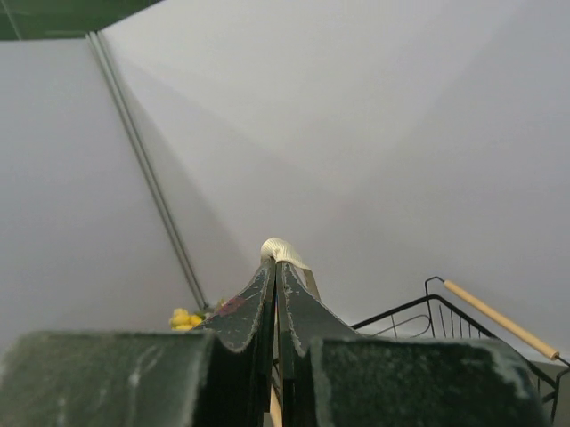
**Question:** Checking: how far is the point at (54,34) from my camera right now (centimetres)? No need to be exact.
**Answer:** 223cm

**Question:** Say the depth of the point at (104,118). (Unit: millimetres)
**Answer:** 1001mm

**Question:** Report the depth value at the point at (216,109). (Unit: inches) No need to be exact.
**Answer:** 36in

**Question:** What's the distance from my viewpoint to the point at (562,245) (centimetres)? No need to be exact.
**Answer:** 68cm

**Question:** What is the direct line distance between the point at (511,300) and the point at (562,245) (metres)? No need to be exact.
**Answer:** 0.16m

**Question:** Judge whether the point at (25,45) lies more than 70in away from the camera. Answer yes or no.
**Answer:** no

